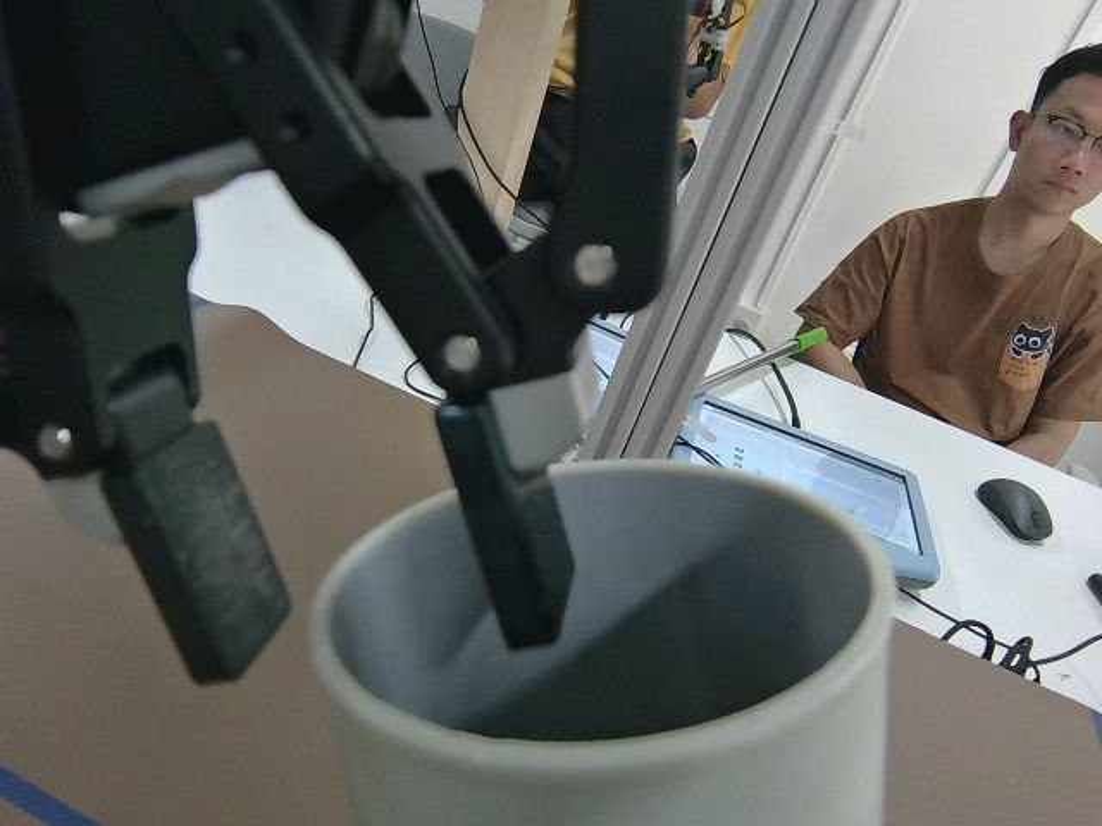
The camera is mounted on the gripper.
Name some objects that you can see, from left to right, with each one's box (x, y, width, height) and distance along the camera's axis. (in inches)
- white cup: [310, 459, 584, 367], 5.8 in
- blue tablet monitor: [673, 396, 267, 193], 36.5 in
- green-tipped metal rod: [699, 327, 129, 65], 48.6 in
- black cable: [899, 589, 203, 94], 26.6 in
- black computer mouse: [976, 478, 76, 64], 40.2 in

